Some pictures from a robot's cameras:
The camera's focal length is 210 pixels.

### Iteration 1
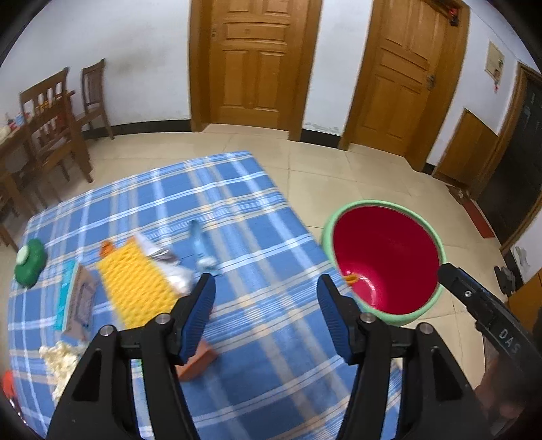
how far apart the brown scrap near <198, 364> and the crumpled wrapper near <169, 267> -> 9.5 centimetres.
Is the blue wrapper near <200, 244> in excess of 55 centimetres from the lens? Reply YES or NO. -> NO.

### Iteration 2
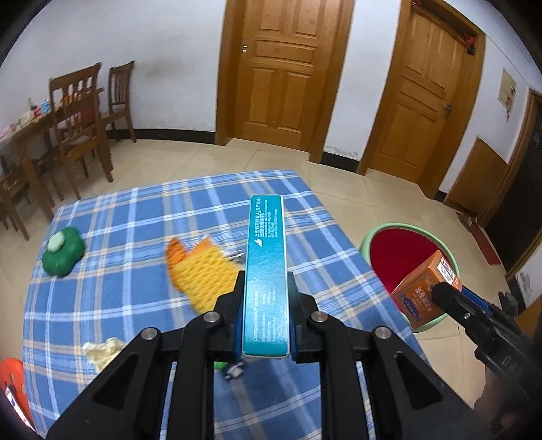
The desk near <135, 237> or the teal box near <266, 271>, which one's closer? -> The teal box.

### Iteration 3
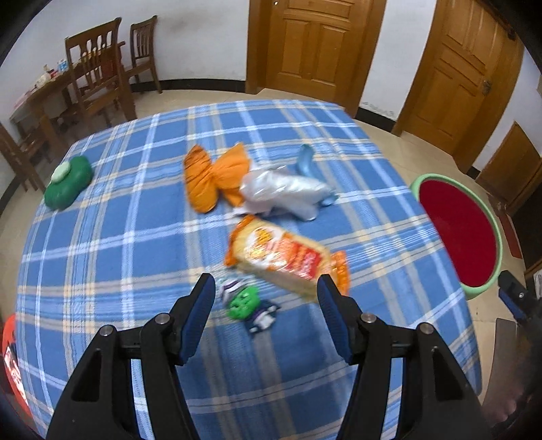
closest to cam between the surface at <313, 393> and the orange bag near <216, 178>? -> The surface at <313, 393>.
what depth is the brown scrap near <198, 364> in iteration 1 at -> 13.4 centimetres.
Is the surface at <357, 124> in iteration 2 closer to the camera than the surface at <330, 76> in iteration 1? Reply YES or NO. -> NO.

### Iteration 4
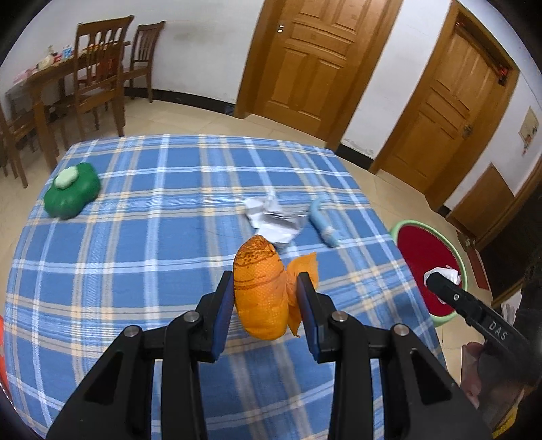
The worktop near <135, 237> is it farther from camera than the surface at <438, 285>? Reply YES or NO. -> YES.
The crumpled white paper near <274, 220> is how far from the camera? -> 23.8 centimetres.
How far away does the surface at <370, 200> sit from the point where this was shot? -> 139.4 centimetres.
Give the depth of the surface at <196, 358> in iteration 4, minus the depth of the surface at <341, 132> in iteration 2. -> -147.5 centimetres.
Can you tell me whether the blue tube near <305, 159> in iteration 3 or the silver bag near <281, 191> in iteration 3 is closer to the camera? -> The silver bag.
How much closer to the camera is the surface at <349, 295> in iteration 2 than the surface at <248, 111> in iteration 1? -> 146.9 centimetres.
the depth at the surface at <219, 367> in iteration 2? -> 16.0 centimetres.
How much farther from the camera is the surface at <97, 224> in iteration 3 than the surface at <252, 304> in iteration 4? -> 7.4 centimetres.
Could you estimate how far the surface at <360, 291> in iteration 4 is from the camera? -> 21.6 centimetres.
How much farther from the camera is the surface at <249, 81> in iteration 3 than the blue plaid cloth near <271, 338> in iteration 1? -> 130.6 centimetres.
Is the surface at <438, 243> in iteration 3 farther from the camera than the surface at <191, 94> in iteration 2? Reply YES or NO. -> NO.
